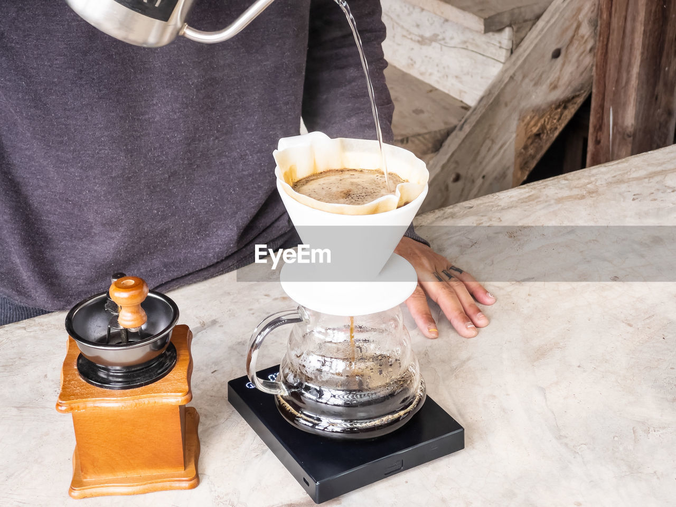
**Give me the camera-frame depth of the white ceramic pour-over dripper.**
787 mm

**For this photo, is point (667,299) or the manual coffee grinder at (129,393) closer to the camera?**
the manual coffee grinder at (129,393)

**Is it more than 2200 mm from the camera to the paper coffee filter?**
no

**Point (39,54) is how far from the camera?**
1022 mm

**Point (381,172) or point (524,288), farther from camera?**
point (524,288)

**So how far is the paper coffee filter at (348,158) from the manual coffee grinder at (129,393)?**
258 mm

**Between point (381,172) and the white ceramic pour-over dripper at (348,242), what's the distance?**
98 mm

